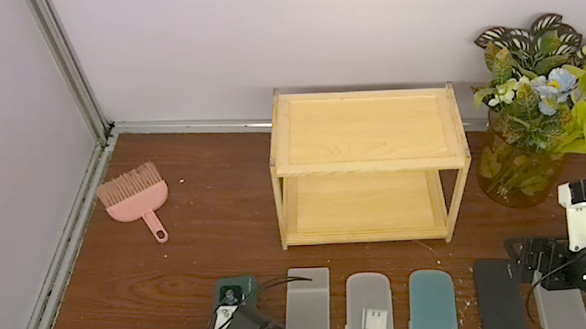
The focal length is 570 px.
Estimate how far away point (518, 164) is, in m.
1.085
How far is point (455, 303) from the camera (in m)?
0.958
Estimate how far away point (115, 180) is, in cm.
114.1
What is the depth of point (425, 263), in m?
1.018
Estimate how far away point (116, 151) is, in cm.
120.9
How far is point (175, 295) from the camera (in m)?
0.985
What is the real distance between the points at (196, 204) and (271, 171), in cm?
30.4
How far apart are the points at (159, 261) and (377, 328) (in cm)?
41.4
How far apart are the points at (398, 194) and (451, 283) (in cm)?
20.3
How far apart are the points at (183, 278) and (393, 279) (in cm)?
37.0
